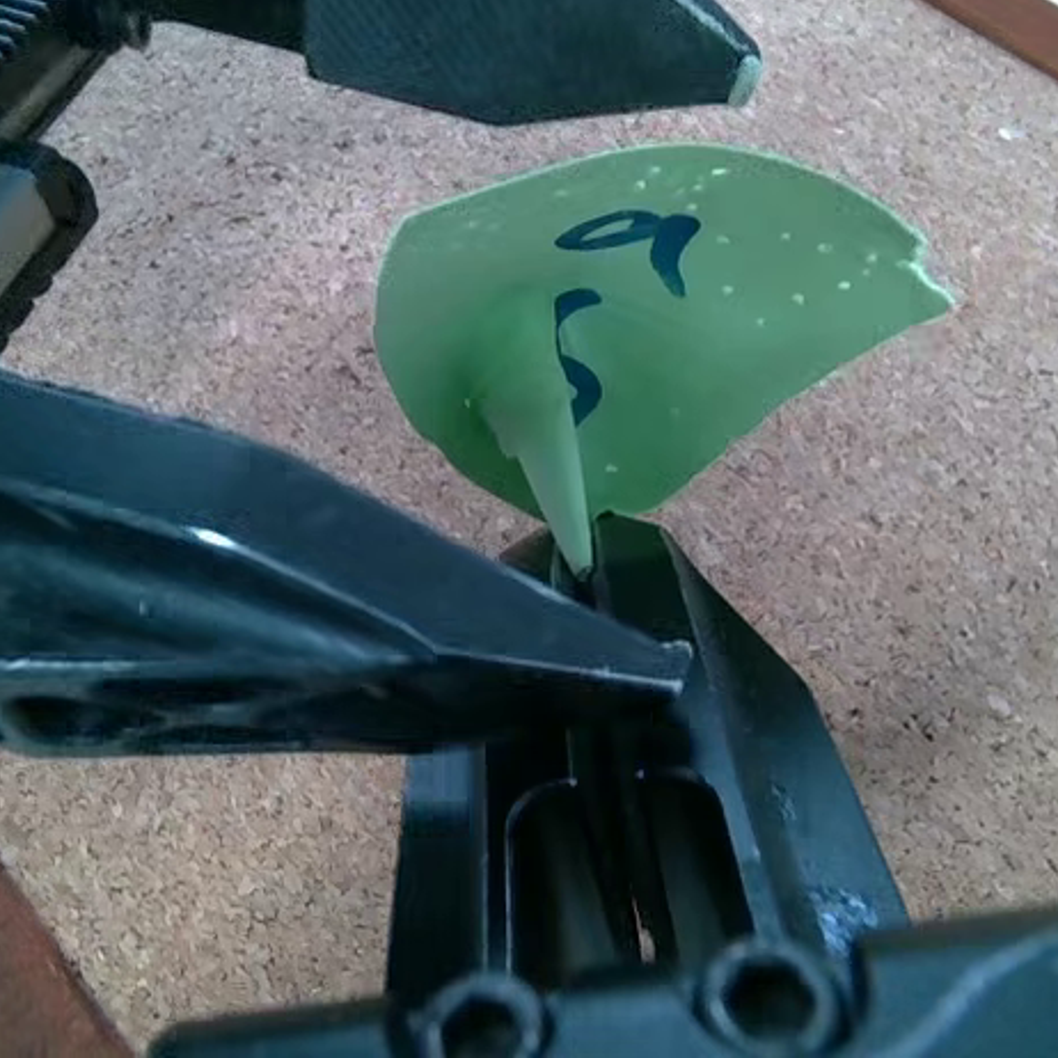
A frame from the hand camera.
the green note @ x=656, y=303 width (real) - 4.9 cm.
